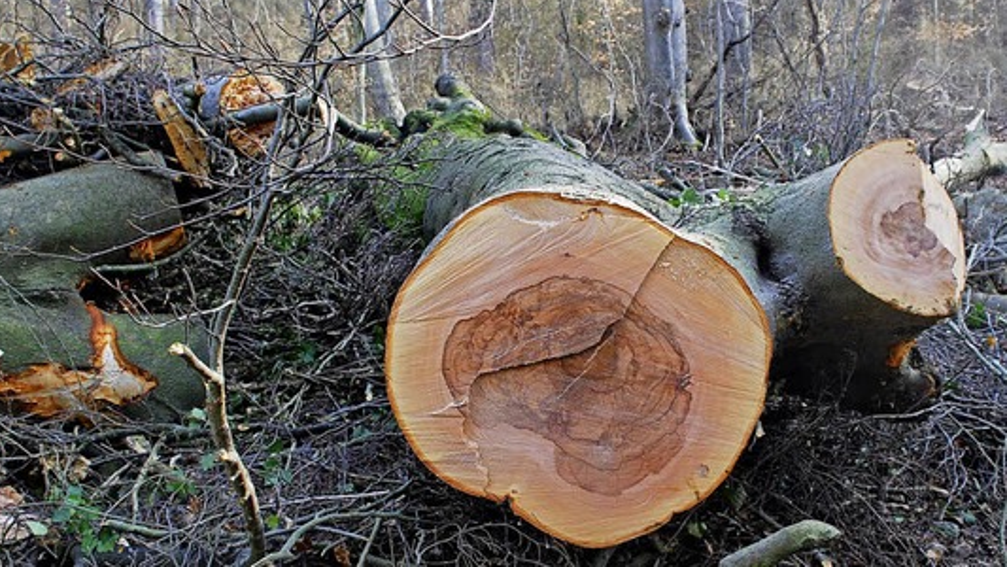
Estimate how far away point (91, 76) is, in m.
3.957
